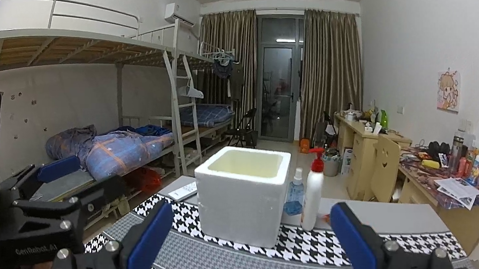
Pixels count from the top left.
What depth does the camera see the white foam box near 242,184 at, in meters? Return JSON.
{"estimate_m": 0.351}
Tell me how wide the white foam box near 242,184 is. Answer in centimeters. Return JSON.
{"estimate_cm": 16.6}
